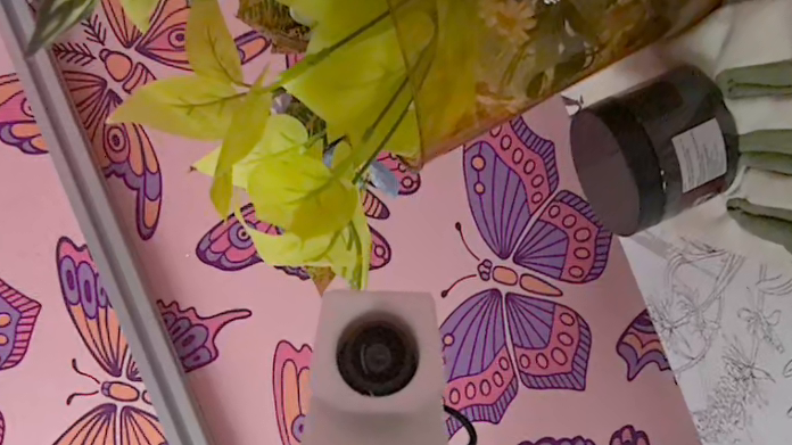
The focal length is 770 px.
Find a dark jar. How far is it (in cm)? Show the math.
Pixel: (650, 138)
Edge pixels: (630, 89), (681, 211)
Size in pixels = √((681 − 630)² + (211 − 89)²) = 132 px
Real size ≈ 6.4 cm
Depth = focal length × real size ÷ size in pixels = 770 × 6.4 ÷ 132 = 37.3 cm
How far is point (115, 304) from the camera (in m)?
0.654
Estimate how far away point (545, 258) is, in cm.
69.8
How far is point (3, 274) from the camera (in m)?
0.674
